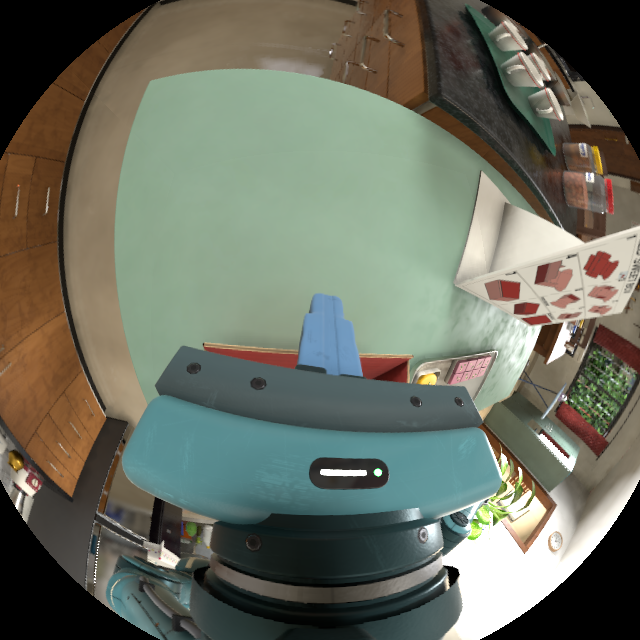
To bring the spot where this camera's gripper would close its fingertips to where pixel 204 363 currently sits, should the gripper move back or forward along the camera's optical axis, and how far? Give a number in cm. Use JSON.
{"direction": "back", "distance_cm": 9.4}

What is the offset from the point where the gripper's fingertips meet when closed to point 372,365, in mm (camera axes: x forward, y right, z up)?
(28, 42, -49)

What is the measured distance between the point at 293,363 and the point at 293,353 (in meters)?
0.02

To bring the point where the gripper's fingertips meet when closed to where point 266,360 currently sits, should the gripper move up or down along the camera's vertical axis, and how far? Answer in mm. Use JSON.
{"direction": "down", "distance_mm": 39}

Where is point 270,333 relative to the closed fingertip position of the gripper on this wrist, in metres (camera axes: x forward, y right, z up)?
(0.076, -0.057, -0.024)

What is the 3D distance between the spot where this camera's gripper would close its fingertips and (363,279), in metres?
0.10

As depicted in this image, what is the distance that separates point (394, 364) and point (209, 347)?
153 millimetres

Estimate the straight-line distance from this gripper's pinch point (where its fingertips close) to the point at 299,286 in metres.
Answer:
0.07

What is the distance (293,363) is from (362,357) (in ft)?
0.17

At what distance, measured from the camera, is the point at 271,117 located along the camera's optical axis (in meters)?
0.14

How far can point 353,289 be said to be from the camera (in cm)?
23.2

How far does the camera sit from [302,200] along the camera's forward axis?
183 mm

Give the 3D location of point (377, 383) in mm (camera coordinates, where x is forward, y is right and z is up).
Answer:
(68, 19, -21)

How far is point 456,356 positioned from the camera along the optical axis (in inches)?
12.61

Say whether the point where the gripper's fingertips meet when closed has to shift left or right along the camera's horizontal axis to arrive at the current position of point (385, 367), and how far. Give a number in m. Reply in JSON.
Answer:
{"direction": "right", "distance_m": 0.057}

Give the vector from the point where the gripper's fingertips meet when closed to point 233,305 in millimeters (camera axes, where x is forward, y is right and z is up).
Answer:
(54, -91, 5)

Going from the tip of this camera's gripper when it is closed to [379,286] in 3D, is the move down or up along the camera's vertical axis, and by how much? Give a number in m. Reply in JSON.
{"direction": "up", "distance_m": 0.029}

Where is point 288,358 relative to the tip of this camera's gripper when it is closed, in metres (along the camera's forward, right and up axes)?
(-0.003, -0.026, -0.036)

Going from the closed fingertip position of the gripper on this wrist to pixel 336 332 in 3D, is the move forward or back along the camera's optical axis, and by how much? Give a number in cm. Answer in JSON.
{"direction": "back", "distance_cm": 4.3}

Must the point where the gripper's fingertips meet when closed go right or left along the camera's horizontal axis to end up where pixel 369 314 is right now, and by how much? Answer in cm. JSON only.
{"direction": "right", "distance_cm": 5.5}
